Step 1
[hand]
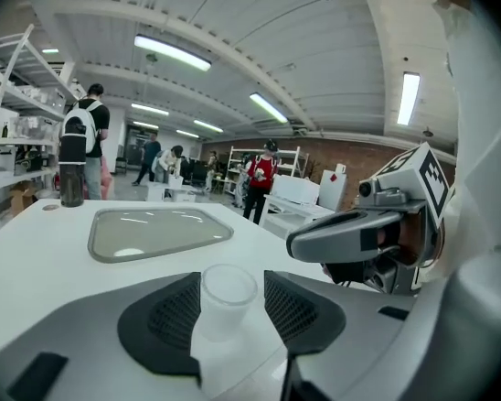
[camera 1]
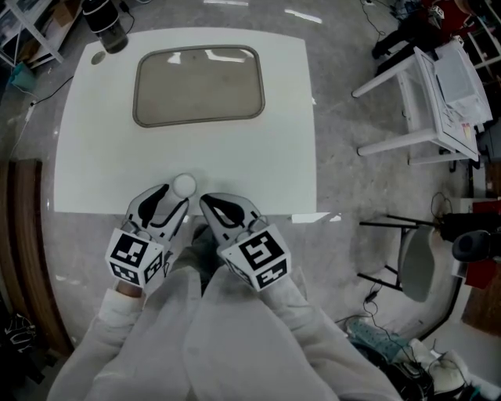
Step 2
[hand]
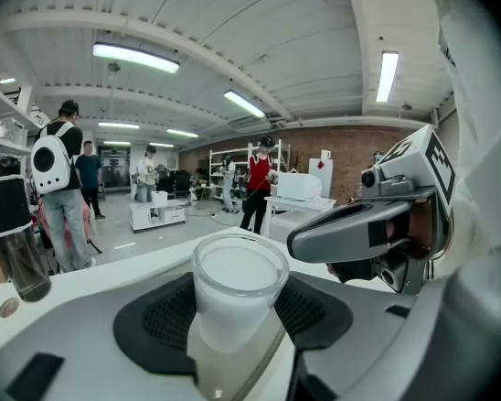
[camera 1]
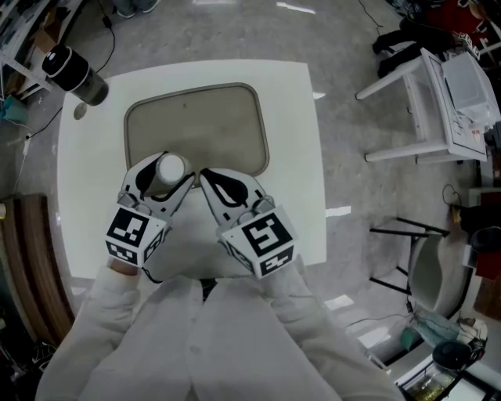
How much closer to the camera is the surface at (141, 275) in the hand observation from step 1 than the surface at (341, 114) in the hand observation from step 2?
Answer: 3.1 m
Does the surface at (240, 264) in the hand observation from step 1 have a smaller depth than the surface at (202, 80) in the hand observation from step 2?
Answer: yep
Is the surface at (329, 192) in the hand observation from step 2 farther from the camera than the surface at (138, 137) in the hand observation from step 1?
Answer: nope
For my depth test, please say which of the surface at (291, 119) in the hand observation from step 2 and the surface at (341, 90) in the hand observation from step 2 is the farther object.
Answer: the surface at (291, 119) in the hand observation from step 2
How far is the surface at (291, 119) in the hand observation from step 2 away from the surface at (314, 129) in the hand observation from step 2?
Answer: 0.7 m
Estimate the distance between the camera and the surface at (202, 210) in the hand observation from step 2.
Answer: 3.7 m
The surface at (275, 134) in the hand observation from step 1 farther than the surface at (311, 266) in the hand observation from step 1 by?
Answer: 4.3 m
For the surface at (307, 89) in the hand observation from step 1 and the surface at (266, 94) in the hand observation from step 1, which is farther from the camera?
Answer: the surface at (266, 94) in the hand observation from step 1
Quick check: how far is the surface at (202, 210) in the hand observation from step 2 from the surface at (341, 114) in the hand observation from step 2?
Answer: 4.8 m
